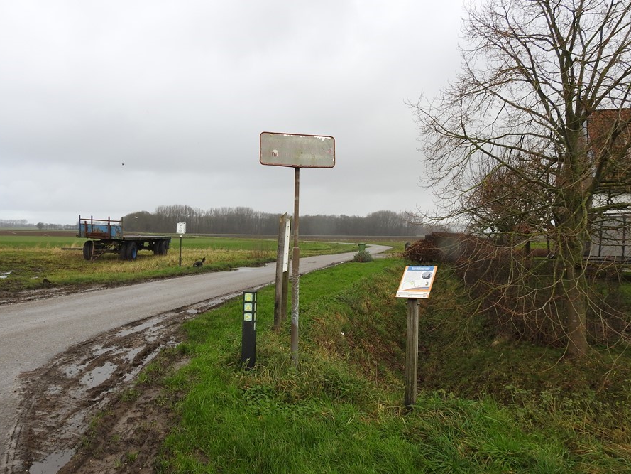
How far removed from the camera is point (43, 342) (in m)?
6.12

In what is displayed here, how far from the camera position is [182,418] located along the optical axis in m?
3.58

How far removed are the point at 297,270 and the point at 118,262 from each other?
724 inches

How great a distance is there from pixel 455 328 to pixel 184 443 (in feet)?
27.1

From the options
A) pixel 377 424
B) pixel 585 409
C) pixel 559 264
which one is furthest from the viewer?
pixel 559 264

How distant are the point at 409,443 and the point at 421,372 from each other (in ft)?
18.2

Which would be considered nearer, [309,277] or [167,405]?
[167,405]

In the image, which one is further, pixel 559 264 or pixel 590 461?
pixel 559 264

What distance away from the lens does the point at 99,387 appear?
449 centimetres

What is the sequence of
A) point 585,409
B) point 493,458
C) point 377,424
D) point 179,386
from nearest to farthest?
point 493,458 → point 377,424 → point 179,386 → point 585,409

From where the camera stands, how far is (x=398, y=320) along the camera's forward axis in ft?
37.0

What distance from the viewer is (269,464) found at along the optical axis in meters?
2.89

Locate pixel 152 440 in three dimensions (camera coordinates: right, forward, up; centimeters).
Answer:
(-137, 327, -171)

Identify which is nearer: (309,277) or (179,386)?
(179,386)

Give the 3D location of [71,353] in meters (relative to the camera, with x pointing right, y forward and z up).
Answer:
(-3.58, 5.69, -1.70)

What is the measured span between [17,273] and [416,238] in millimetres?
17990

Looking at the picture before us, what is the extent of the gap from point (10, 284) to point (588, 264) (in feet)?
48.0

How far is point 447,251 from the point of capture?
553 inches

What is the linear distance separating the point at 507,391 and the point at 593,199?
150 inches

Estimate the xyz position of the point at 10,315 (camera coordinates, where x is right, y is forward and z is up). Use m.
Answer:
(-6.21, 7.89, -1.59)

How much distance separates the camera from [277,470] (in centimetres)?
280

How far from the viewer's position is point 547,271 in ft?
33.5

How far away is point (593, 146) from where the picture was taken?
6.62 m
